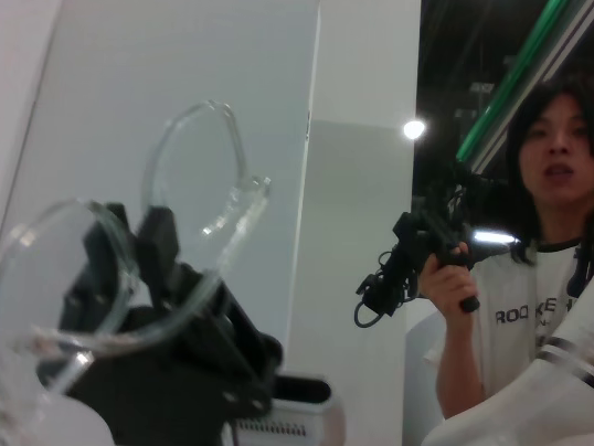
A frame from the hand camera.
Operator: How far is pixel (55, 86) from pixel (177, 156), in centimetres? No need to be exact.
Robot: 21
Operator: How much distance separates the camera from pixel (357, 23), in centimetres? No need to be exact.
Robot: 235
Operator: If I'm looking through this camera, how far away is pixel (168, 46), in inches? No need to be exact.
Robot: 38
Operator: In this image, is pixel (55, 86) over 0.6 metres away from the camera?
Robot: Yep
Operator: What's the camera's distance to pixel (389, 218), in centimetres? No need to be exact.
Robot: 207
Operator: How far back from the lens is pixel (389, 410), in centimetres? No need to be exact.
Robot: 185
